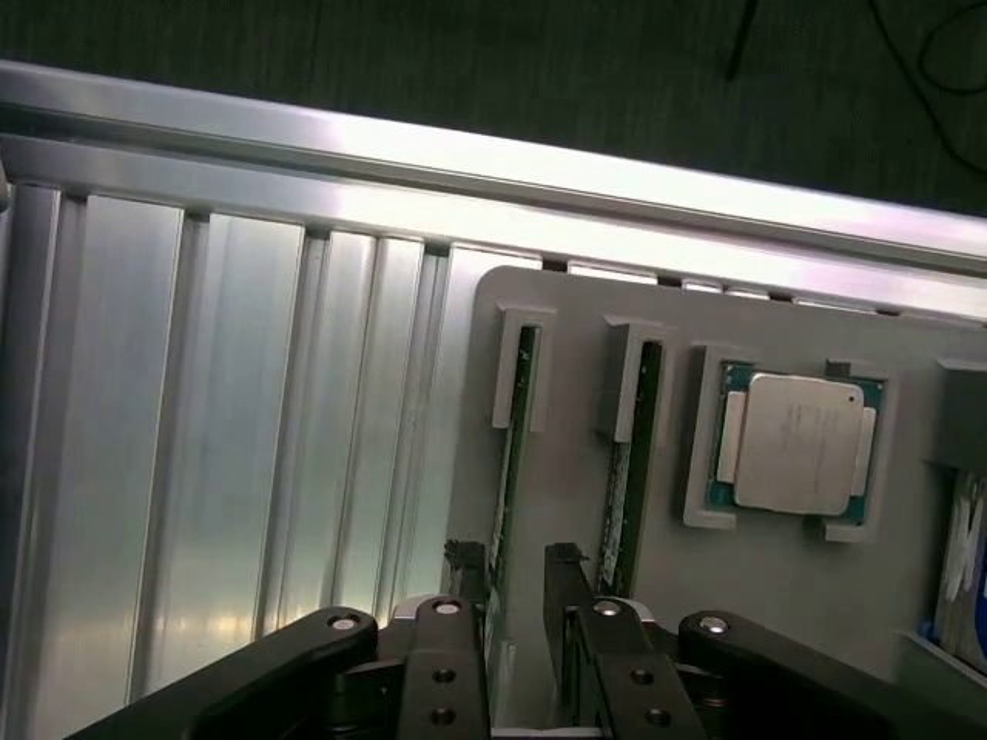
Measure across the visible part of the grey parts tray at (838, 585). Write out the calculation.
True span ~ 16.8 cm
Opposite edges: (456, 487), (941, 549)
Span in the image = sqrt((941 - 456)**2 + (549 - 487)**2) = 489 px
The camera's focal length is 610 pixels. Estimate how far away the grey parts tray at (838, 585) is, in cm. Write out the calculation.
Distance from the camera = focal length * true span / span in the image = 610 * 16.8 / 489 = 21.0 cm
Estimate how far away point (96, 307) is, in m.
0.200
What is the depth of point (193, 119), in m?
0.197
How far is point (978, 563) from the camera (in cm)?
18.9
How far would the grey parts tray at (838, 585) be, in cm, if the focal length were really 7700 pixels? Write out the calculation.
Distance from the camera = focal length * true span / span in the image = 7700 * 16.8 / 489 = 264.5 cm
